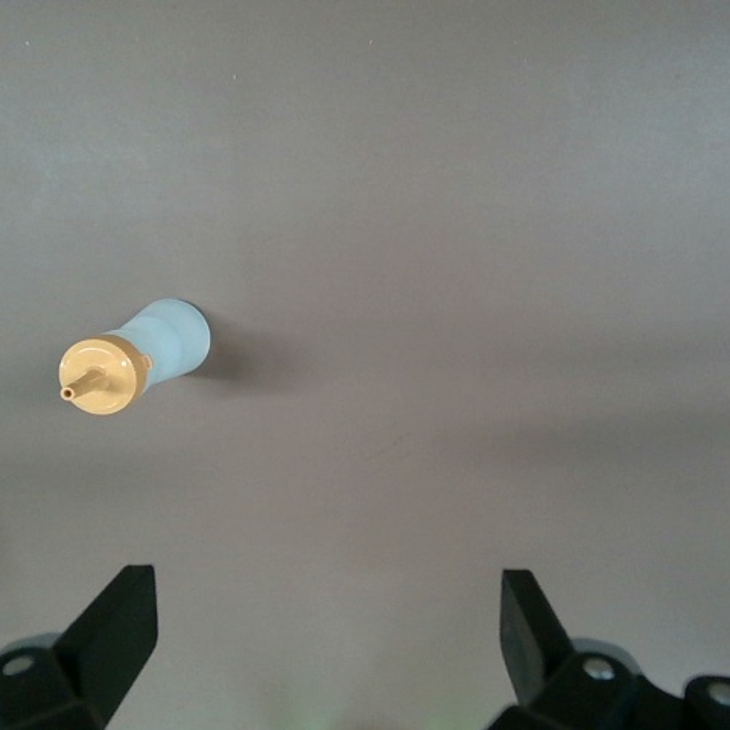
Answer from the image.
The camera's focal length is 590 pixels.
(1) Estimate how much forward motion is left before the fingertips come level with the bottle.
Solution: To be level with the bottle, the gripper must still advance 22.8 centimeters.
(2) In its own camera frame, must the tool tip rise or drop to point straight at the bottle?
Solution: In the wrist camera image, pointing straight at the bottle requires the gripper to move up.
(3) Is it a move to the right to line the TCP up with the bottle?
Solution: No.
